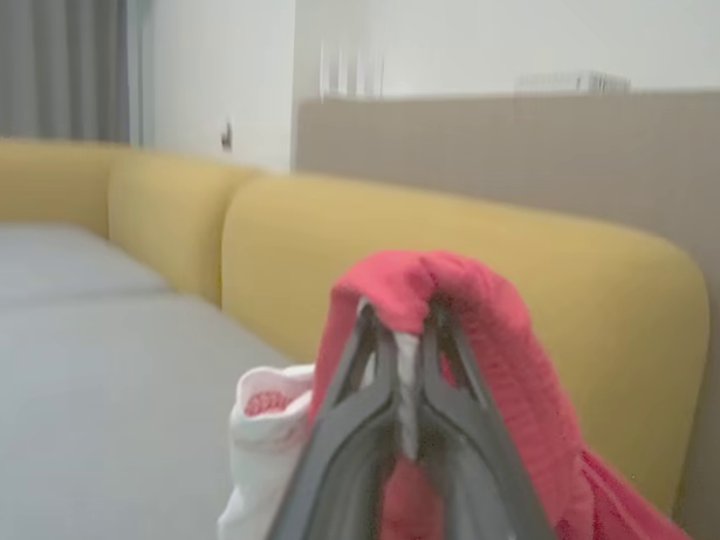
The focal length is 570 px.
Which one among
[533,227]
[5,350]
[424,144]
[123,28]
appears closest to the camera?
[533,227]

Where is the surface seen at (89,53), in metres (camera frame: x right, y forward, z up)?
(-1.458, 3.179, 1.174)

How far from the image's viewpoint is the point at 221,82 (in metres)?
2.24

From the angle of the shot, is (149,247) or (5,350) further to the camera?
(149,247)

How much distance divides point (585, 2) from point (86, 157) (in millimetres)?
2060

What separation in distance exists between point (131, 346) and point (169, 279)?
74.0 cm

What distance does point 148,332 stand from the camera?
1.17m

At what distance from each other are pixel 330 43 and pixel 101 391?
1326 mm

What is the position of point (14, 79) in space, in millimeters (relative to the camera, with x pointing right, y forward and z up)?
(-1757, 3009, 975)

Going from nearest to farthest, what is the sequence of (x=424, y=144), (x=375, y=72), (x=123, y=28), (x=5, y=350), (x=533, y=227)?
(x=533, y=227) < (x=5, y=350) < (x=424, y=144) < (x=375, y=72) < (x=123, y=28)

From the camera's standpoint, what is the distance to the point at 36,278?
5.026ft

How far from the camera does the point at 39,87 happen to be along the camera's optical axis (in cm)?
307.1

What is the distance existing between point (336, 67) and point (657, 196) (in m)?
1.19

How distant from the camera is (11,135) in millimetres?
3039

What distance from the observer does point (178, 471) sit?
2.280ft

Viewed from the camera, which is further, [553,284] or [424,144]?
[424,144]

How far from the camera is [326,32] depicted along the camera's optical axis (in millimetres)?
1807

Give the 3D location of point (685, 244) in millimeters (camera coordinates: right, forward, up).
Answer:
(498, 839, 40)

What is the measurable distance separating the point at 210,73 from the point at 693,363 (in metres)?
2.10

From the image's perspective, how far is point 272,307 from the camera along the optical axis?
4.314ft

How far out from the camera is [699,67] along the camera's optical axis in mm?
1047

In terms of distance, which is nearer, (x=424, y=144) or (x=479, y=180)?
(x=479, y=180)

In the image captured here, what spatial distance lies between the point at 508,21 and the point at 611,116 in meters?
0.62
